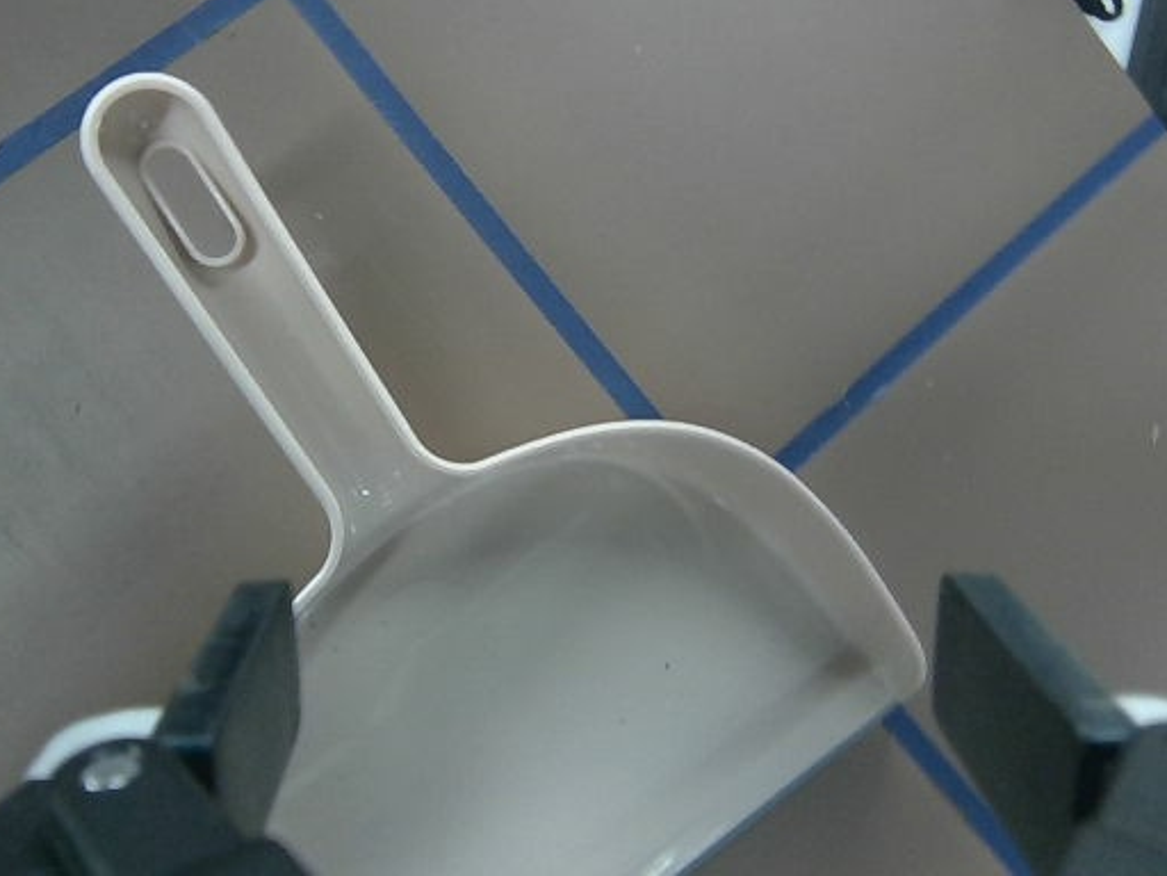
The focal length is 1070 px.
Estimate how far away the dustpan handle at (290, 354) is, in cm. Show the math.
Real span: about 15.9 cm
Edge pixels: (113, 82), (392, 510)
Apparent span = sqrt((392 - 113)^2 + (510 - 82)^2) = 511 px
Distance = focal length * real span / apparent span = 1070 * 15.9 / 511 = 33.3 cm
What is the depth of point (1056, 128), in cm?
40.3
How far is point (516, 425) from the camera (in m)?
0.354
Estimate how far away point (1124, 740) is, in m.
0.102
